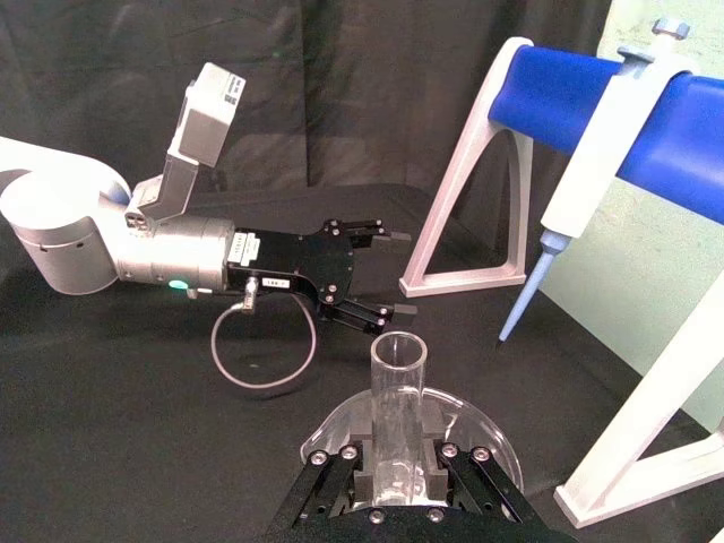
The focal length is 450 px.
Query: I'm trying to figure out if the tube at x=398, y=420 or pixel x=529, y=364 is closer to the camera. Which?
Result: tube at x=398, y=420
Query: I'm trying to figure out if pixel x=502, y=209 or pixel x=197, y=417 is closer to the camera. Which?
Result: pixel x=197, y=417
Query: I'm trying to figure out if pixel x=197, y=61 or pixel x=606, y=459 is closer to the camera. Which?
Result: pixel x=606, y=459
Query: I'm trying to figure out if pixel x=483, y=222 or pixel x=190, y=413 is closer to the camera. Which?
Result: pixel x=190, y=413
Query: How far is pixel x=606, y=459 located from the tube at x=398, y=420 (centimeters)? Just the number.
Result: 21.3
